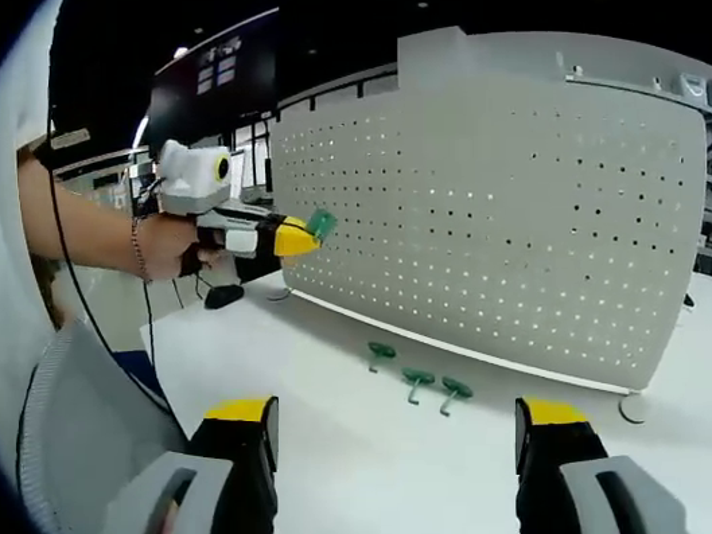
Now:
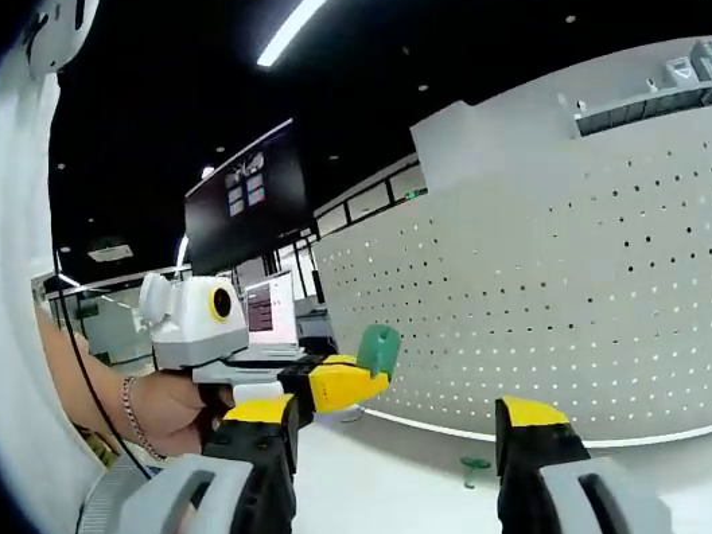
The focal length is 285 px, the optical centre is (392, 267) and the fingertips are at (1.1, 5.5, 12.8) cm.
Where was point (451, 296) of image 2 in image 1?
[401, 206]
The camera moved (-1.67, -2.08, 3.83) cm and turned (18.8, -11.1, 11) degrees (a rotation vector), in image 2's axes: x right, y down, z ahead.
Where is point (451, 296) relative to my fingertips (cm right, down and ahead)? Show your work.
Match in image 1: (401, 206)
Lens distortion: too large to triangulate
Depth ≈ 37.1 cm
Right of the camera ≈ 7.8 cm
Down from the camera ≈ 3.9 cm
Offset = (right, down, depth) - fingertips = (7.8, 3.9, 37.1) - (1.1, 5.5, 12.8) = (6.7, -1.6, 24.3) cm
Would closing now pinch that exact spot? no
